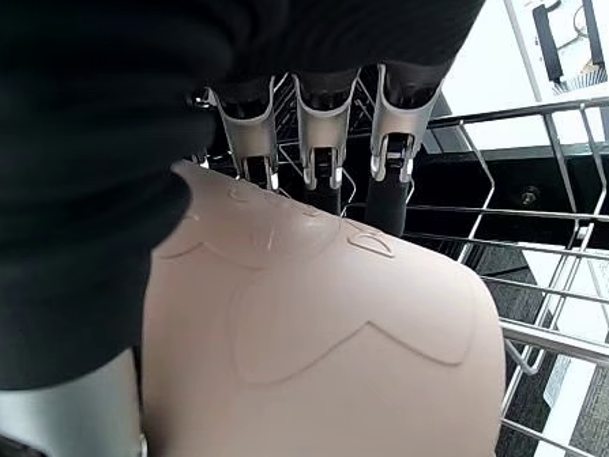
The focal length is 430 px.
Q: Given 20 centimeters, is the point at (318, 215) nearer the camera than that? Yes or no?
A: Yes.
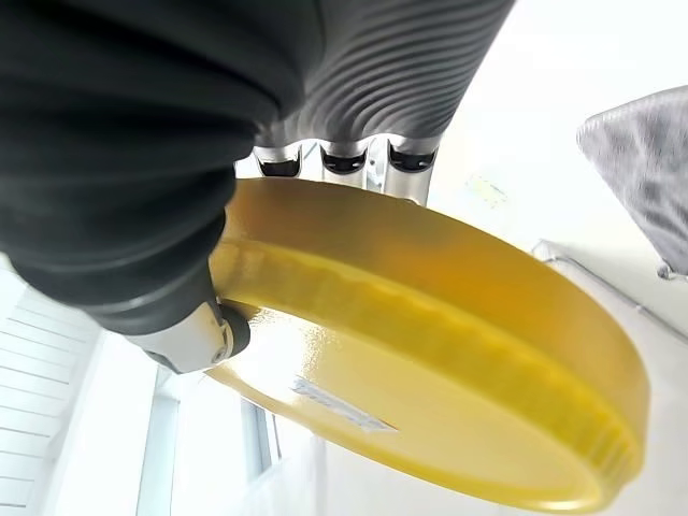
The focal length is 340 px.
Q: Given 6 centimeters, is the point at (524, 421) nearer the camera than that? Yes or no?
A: No.
